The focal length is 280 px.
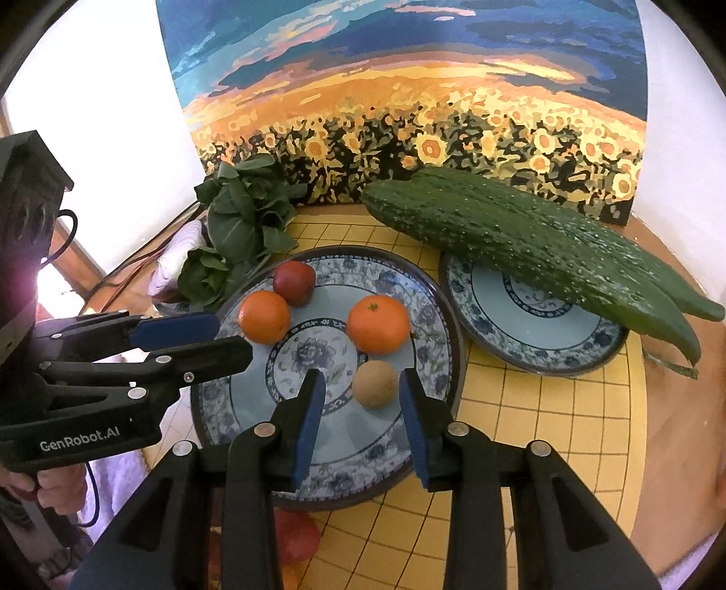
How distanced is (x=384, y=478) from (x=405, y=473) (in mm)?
11

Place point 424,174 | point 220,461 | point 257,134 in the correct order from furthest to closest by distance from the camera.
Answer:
point 257,134 → point 424,174 → point 220,461

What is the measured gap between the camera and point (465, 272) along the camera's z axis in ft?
0.60

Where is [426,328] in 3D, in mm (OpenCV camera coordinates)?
(37, 14, 161)

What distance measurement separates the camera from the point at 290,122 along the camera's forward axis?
224 mm

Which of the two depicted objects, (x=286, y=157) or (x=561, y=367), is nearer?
(x=561, y=367)

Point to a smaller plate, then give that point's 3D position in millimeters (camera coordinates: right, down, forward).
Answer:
[536, 327], at (107, 14, 150)

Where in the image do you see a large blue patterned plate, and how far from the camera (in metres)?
[431, 318], 0.161 metres

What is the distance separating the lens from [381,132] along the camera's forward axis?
0.21 metres

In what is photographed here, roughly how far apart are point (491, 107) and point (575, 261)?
0.15 meters

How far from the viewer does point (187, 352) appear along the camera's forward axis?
103 millimetres

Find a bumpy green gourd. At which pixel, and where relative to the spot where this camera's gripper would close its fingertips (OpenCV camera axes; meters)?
(536, 245), offset (0.093, -0.069, 0.001)

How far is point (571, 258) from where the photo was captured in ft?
0.39

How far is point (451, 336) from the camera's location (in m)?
0.15

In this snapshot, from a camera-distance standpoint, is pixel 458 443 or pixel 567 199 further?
pixel 567 199

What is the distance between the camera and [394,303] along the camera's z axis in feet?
0.50

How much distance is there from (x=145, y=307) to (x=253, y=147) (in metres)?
0.23

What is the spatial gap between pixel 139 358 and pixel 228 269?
14.8 centimetres

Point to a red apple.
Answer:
(294, 282)

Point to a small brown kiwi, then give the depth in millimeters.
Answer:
(375,384), 134 millimeters

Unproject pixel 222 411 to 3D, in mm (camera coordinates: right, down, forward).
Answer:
(-91, 69, 154)

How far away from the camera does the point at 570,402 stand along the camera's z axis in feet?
0.40
